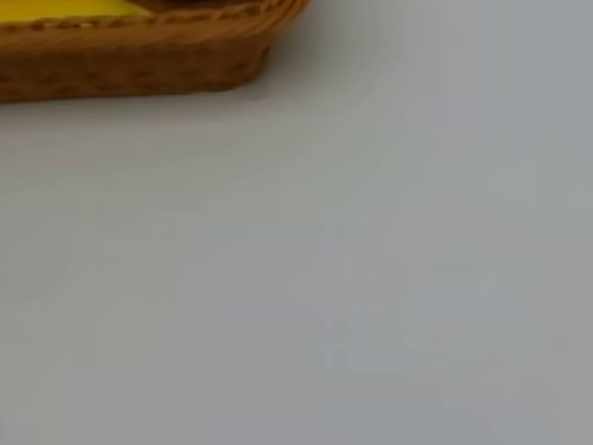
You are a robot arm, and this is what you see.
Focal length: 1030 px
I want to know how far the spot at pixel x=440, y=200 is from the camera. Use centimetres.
48.4 centimetres.
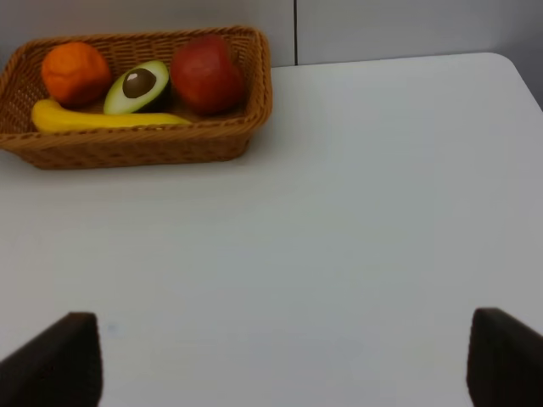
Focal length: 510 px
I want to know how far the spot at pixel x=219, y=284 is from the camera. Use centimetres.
43.7 centimetres.
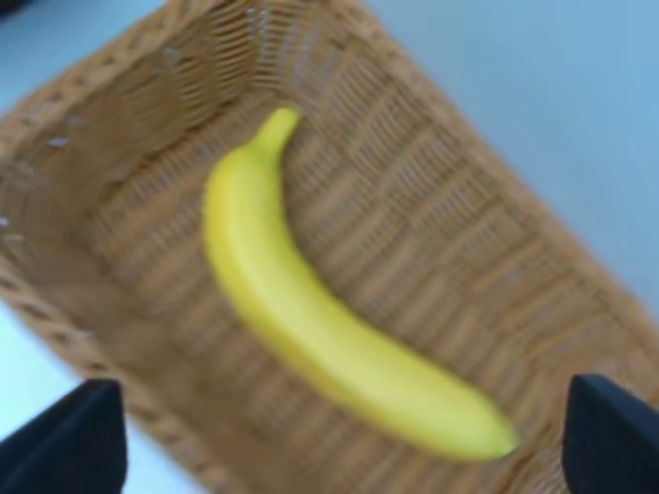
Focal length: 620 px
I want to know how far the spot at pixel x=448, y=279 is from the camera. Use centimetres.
32.5 centimetres.
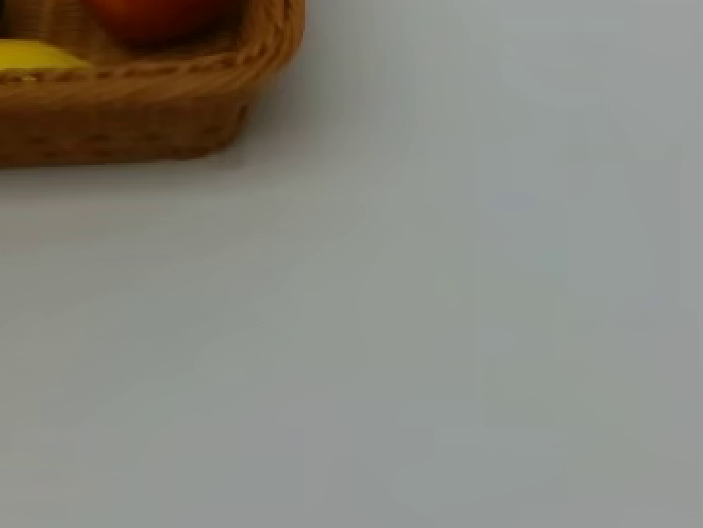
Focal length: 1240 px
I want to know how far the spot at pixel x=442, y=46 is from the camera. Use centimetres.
59.6 centimetres.
